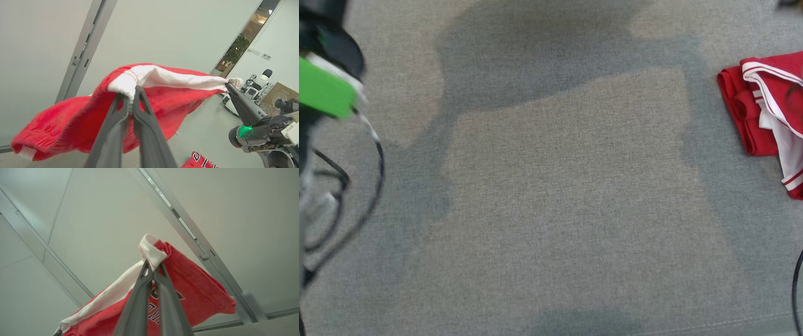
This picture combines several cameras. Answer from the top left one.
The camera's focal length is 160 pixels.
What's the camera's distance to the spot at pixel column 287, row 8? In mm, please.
Close to 2615 mm.

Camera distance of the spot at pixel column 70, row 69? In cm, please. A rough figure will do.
53 cm.

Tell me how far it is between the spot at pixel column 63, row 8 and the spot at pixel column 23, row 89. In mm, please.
Roughly 278 mm.

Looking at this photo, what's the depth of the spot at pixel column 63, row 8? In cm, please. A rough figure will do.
It's 41 cm away.

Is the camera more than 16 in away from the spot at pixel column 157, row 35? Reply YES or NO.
YES

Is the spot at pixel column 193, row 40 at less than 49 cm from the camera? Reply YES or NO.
NO

